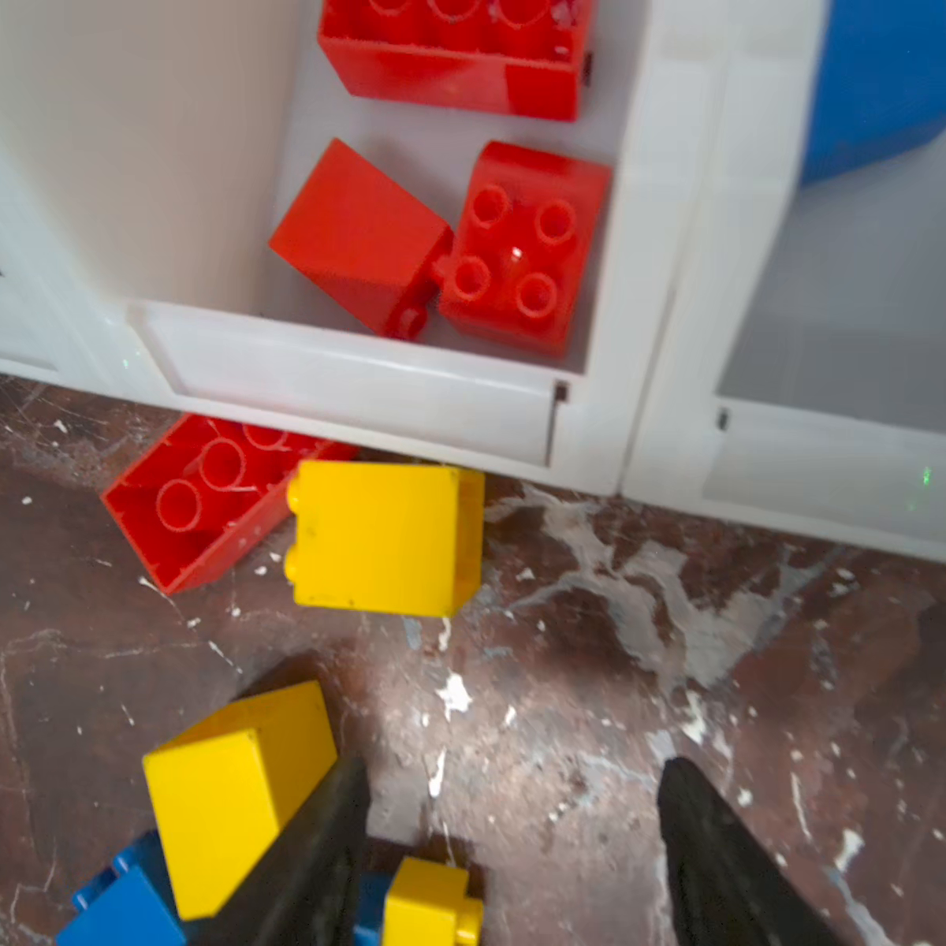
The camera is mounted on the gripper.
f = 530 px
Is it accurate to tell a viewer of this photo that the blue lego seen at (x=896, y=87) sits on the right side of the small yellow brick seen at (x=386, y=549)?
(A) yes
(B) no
(A) yes
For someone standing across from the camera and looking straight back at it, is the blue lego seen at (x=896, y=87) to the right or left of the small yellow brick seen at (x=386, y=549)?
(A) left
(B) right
(A) left
